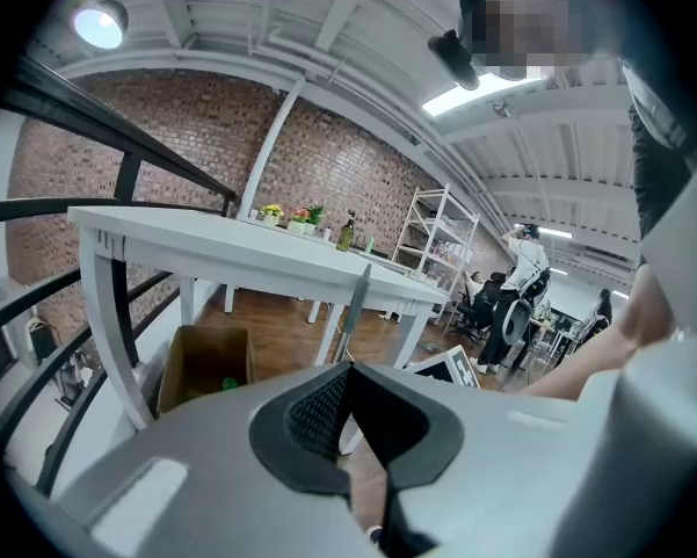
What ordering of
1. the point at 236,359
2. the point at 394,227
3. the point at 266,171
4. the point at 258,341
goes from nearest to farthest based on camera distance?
the point at 236,359 → the point at 258,341 → the point at 266,171 → the point at 394,227

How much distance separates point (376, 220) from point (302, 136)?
1068mm

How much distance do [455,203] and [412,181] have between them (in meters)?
0.564

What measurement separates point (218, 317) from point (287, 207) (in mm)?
1034

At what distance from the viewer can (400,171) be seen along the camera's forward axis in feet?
5.424

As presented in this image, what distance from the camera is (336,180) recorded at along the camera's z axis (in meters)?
1.482

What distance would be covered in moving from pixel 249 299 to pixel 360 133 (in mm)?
1797

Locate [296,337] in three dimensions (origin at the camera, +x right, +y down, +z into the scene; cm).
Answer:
(-34.1, 37.9, 108.0)

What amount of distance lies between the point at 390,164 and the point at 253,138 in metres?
1.305

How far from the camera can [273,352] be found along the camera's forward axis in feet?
2.918

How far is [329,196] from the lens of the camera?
59.53 inches

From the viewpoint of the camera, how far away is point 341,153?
140.4 centimetres

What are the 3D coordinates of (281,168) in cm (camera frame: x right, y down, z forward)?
(-57.0, -93.8, 128.6)

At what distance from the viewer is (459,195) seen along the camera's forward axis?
200.8cm

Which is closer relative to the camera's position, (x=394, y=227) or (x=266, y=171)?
(x=266, y=171)

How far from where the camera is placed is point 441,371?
16.1 cm

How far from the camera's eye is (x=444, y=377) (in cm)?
15.7

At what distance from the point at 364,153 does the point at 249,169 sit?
105.3cm

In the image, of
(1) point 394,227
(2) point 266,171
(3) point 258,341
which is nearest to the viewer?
(3) point 258,341

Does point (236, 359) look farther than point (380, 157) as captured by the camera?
No

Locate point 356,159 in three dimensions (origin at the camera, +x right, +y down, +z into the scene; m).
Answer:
(0.076, -1.137, 1.468)

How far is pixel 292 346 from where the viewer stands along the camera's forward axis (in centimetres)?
98.8

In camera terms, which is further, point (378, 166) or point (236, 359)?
point (378, 166)
